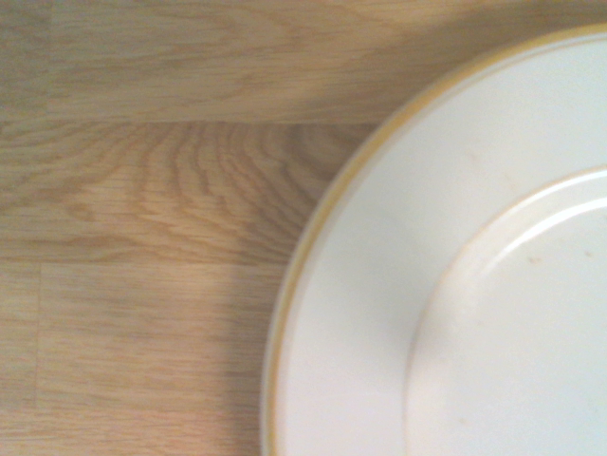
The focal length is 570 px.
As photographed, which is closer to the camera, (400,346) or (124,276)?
(400,346)

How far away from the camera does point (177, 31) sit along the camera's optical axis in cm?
21.3

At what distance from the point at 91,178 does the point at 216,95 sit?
54 mm

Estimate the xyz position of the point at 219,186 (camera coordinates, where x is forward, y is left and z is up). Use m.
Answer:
(0.208, 0.030, 0.015)

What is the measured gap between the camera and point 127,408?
0.666ft

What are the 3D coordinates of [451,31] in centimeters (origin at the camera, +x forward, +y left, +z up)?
(20.8, -5.3, 7.1)

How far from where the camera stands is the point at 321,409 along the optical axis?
18.0cm

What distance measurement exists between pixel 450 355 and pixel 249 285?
72mm

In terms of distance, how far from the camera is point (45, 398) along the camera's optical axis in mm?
203

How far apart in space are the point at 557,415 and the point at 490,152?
0.292 ft

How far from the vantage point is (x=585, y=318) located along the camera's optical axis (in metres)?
0.190

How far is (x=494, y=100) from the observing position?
7.06 inches

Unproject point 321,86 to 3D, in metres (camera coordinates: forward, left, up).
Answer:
(0.209, -0.007, 0.052)

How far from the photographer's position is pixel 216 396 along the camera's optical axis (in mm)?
203

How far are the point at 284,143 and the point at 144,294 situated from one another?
0.074 metres

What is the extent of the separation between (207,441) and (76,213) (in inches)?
3.67

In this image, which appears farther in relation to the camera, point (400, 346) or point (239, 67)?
point (239, 67)

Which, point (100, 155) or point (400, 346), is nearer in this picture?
point (400, 346)

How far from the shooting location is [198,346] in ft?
0.669

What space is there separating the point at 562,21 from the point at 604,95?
0.044 meters

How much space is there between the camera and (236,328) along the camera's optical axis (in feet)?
0.670
